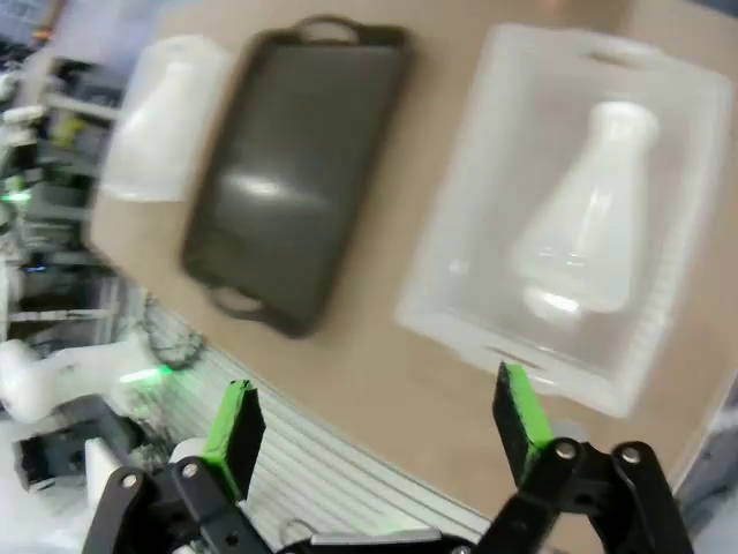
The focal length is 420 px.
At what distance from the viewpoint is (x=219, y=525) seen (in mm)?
77

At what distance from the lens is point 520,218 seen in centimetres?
38.0

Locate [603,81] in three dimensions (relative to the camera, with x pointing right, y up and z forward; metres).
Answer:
(0.231, 0.204, 0.333)

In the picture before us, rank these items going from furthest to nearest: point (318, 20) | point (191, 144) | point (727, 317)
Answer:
point (191, 144) > point (318, 20) > point (727, 317)

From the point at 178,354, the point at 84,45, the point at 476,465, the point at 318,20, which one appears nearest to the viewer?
the point at 476,465

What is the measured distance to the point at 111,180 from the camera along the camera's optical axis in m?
0.694

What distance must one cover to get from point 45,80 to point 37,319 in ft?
4.771

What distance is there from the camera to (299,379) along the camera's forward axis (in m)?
0.513

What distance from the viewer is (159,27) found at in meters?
0.764

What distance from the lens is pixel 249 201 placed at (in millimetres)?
557

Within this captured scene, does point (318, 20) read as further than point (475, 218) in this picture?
Yes

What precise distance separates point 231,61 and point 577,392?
0.690 metres

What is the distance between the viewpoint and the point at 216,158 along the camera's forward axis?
22.72 inches

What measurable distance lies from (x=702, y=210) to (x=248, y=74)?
60.7 cm

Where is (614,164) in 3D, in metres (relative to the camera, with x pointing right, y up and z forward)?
(0.228, 0.115, 0.334)

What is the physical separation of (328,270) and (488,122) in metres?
0.245

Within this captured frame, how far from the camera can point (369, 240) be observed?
46.5cm

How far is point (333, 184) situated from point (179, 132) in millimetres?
309

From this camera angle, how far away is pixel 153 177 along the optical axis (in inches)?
22.82

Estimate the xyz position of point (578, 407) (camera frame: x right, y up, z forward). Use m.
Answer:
(0.196, -0.113, 0.350)

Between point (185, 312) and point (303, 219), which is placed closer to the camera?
point (303, 219)

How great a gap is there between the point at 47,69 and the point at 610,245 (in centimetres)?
243.3

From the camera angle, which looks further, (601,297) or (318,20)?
(318,20)
